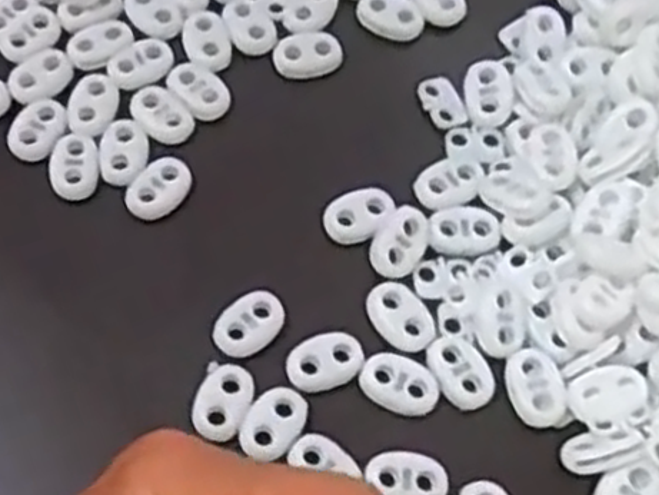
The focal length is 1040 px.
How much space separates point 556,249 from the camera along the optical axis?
32.2 cm

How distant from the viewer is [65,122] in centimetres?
32.5

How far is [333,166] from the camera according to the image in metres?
0.329

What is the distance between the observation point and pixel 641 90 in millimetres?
341

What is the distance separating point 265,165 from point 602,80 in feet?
0.362

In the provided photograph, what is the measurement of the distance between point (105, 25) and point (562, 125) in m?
0.150

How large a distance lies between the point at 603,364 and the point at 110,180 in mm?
156

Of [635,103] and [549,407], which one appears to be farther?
[635,103]

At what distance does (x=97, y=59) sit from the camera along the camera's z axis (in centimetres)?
33.7

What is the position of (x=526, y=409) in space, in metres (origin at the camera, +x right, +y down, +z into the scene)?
(0.054, 0.046, 0.303)

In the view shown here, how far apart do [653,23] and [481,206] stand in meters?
0.080

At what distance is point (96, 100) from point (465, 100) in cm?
11.9

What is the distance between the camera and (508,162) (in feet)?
1.107

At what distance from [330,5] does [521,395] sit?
0.146 meters

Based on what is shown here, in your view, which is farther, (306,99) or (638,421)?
(306,99)

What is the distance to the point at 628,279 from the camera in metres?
0.309

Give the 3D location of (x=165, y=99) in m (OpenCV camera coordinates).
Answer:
(-0.054, -0.048, 0.334)

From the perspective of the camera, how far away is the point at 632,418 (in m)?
0.298

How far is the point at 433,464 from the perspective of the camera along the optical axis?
292mm

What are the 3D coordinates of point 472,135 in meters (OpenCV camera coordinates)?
(0.044, -0.036, 0.344)
